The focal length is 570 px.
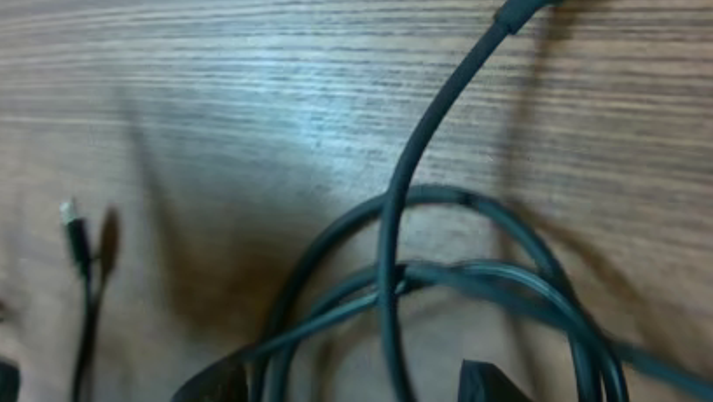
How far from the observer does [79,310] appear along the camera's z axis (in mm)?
203

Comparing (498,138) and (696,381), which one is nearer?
(696,381)

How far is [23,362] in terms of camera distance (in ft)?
0.715

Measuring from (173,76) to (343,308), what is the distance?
0.101m

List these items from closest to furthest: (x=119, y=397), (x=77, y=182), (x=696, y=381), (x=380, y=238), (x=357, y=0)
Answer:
(x=696, y=381) → (x=380, y=238) → (x=357, y=0) → (x=119, y=397) → (x=77, y=182)

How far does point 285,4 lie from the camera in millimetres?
168

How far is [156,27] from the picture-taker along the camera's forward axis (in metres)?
0.197

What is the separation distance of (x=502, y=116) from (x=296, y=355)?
83 millimetres

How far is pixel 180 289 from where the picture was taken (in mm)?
179

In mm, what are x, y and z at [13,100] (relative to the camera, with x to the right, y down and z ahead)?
(-146, -43, 240)

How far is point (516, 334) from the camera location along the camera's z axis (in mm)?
126

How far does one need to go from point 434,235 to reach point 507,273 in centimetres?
2.1

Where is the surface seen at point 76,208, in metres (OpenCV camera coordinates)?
(-0.104, 0.003, 0.210)

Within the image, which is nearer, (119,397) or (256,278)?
(256,278)

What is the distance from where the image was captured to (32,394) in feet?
0.698

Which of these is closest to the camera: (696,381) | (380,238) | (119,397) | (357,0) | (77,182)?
(696,381)

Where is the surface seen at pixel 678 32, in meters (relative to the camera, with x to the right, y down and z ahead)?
(0.067, -0.035, 0.115)

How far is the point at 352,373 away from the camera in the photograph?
0.479ft

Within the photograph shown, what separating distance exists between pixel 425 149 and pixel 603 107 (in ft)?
0.138

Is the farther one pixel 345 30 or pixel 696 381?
pixel 345 30

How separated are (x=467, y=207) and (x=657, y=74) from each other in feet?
0.162

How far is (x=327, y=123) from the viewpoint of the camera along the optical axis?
0.157 meters

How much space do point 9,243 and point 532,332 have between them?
20.8 cm
